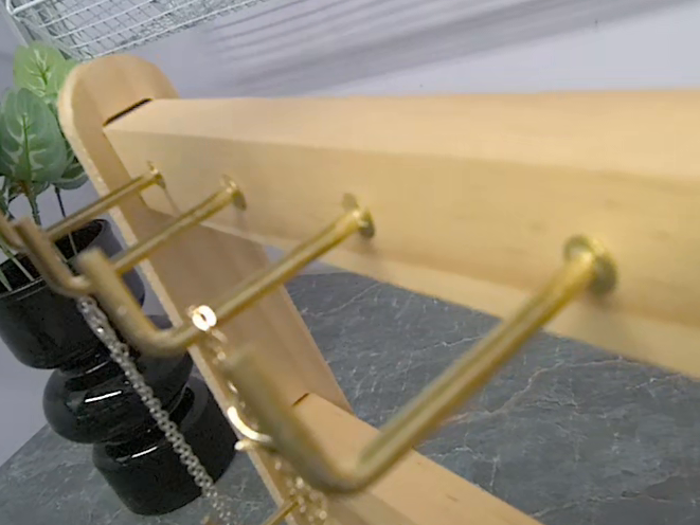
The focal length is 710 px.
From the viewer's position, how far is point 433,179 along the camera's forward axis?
7.9 cm

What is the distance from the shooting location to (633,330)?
0.212 ft

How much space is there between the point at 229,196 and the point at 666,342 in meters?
0.080

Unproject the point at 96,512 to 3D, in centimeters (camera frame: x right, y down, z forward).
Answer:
(-18.6, 17.7, 55.5)

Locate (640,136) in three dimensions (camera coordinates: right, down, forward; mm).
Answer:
(25, -10, 59)

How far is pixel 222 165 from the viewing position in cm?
12.4

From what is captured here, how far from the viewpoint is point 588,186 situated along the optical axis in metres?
0.062

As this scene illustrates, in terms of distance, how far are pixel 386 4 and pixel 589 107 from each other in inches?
21.96

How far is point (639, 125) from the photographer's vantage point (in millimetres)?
60

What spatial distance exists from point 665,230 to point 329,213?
5.4 centimetres

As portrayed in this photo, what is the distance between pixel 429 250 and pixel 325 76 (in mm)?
596

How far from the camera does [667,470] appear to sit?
362 mm

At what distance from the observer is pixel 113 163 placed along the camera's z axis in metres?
0.166

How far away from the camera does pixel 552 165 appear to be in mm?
64

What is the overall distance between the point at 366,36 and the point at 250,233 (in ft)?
1.705

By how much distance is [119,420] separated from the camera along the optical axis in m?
0.489

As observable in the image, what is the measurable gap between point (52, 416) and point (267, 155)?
0.449m

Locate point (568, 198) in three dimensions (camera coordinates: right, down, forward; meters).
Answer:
(0.021, -0.005, 0.064)
